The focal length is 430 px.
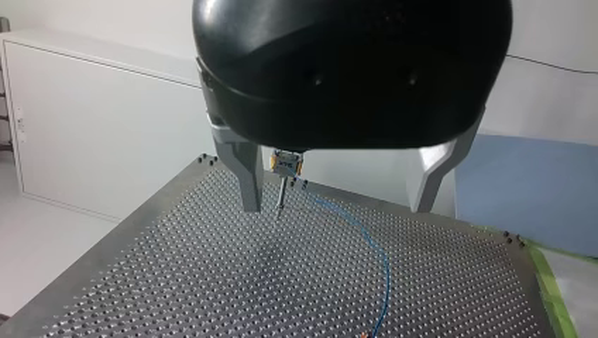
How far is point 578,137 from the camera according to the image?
4.805 feet

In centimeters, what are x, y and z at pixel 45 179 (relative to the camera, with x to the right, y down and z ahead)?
(-111.6, -1.2, 186.1)

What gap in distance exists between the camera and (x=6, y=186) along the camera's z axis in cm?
197.2

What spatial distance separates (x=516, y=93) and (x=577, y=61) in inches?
7.72

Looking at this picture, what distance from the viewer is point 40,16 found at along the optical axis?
1757mm

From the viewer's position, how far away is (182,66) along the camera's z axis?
1.629 meters

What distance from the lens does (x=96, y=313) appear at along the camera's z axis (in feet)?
1.963

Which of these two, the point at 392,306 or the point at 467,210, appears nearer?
the point at 392,306

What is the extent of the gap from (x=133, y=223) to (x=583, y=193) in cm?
116.1

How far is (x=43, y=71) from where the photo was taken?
1634 millimetres

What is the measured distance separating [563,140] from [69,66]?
1789 mm

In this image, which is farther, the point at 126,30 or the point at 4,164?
the point at 4,164

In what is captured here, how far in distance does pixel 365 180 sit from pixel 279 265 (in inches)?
30.92

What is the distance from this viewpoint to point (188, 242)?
30.42 inches

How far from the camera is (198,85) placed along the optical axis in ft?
5.000

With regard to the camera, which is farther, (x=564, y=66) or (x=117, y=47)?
(x=117, y=47)

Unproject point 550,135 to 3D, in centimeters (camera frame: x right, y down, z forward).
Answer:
(85.1, -16.0, 148.3)
